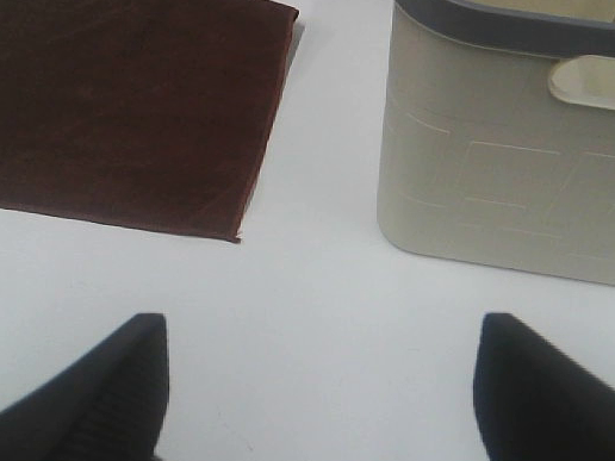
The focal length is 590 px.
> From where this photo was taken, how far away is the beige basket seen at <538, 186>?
333 millimetres
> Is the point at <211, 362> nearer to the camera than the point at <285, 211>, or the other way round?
The point at <211, 362>
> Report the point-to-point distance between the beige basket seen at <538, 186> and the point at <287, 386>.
187 millimetres
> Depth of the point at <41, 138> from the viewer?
482 millimetres
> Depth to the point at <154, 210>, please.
440 millimetres
